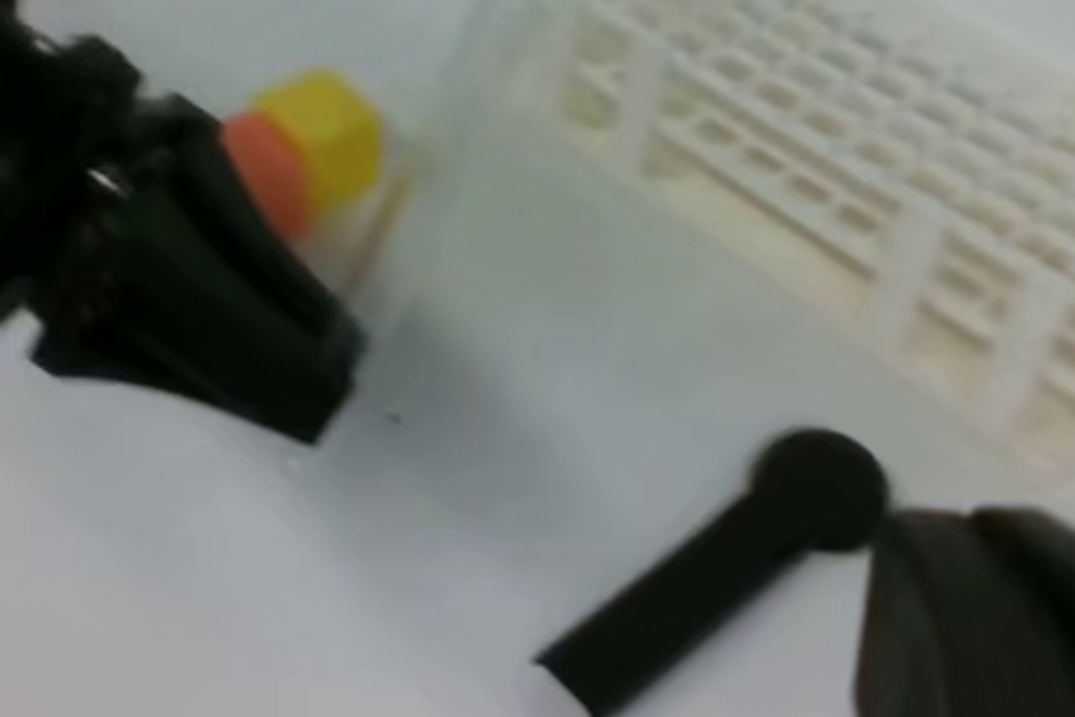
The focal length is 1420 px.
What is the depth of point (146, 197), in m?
0.32
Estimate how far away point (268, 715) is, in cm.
38.0
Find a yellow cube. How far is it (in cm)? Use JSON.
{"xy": [319, 111], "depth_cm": 52.2}
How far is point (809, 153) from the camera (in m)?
0.48
